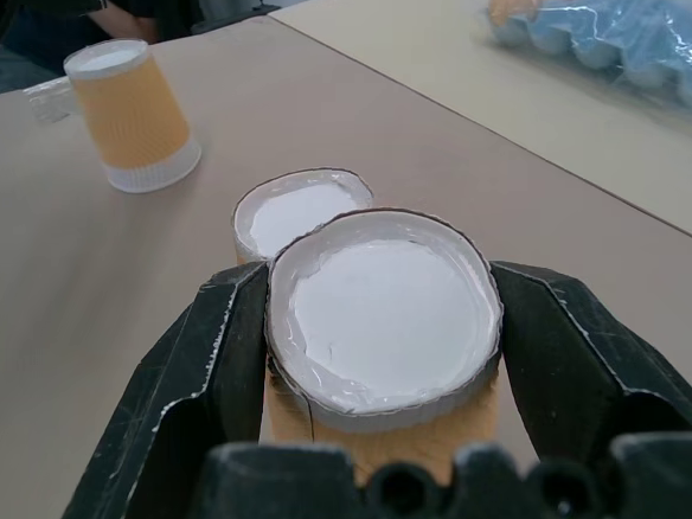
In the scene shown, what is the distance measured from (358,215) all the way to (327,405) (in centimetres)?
4.9

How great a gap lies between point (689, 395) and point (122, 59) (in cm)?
33.7

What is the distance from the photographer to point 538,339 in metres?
0.080

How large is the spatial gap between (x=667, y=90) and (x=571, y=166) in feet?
0.320

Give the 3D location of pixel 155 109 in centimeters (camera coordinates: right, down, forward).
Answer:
(-13.2, -10.5, 32.2)

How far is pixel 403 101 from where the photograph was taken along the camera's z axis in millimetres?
403

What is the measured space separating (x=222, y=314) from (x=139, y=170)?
0.300m

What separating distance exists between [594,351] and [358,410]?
38mm

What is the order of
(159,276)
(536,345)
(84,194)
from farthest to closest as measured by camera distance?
(84,194)
(159,276)
(536,345)

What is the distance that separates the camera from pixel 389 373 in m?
0.084

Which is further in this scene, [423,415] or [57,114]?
[57,114]

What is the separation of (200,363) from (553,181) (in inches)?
11.28

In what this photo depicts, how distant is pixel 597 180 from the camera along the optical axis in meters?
0.292

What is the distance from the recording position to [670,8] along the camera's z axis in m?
0.359

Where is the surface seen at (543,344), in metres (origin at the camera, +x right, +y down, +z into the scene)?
(0.033, 0.014, 0.078)

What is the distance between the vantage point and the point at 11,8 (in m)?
0.227

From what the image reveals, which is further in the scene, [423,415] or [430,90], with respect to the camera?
[430,90]

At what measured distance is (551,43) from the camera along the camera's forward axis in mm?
393

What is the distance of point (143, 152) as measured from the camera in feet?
1.078

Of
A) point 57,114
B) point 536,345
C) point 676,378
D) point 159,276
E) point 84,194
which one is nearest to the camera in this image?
point 676,378

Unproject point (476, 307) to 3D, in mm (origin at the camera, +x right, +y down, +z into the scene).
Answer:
(26, 9, 92)

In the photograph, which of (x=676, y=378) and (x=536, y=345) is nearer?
(x=676, y=378)

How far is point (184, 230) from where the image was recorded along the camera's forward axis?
298mm
